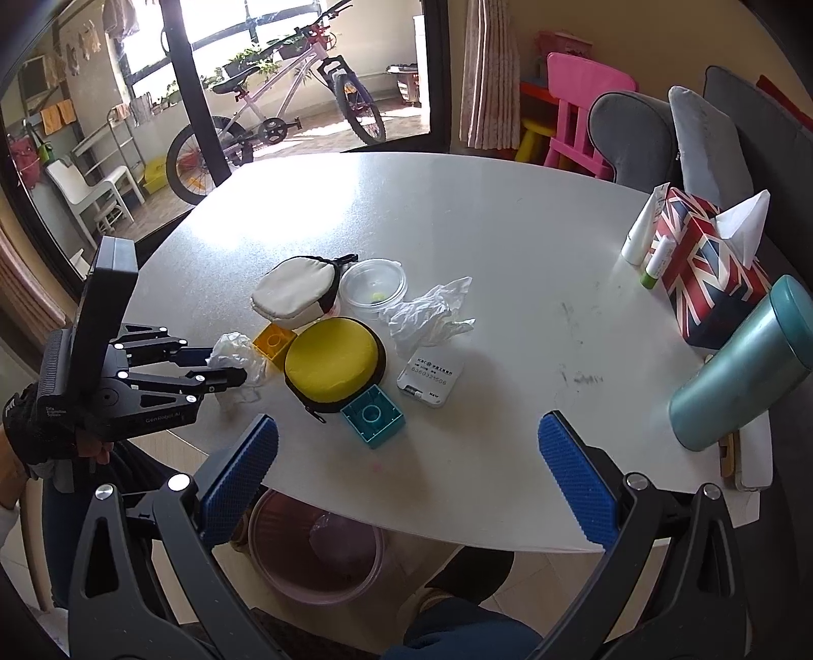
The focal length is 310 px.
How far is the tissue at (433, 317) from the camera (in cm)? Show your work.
Real size ≈ 3.8 cm
Endpoints: (424, 295), (444, 341)
Apparent size = sqrt((444 - 424)^2 + (341 - 295)^2) = 50 px
Depth = focal length * real size / apparent size = 310 * 3.8 / 50 = 23.6 cm
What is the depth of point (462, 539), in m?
0.17
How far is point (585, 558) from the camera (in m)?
0.44
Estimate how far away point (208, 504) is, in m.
0.06
